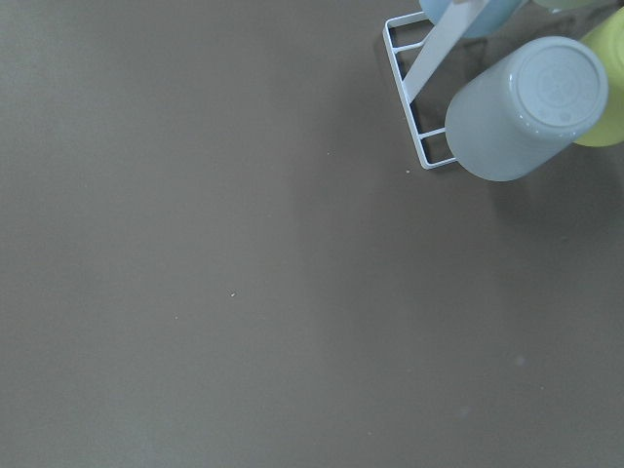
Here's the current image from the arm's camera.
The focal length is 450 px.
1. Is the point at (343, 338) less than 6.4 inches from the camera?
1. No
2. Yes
1
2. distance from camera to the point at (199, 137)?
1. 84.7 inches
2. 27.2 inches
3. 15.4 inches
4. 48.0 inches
3
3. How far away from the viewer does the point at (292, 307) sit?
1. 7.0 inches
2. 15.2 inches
2
